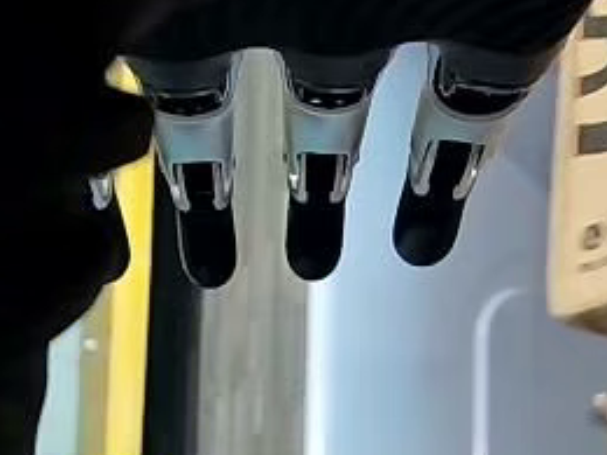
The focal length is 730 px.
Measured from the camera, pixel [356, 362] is 30.0 centimetres away.
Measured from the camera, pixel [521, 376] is 32.8 centimetres away.
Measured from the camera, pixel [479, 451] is 31.2 centimetres away.
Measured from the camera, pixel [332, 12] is 9.1 centimetres away.
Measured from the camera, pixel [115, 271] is 8.1 centimetres away.
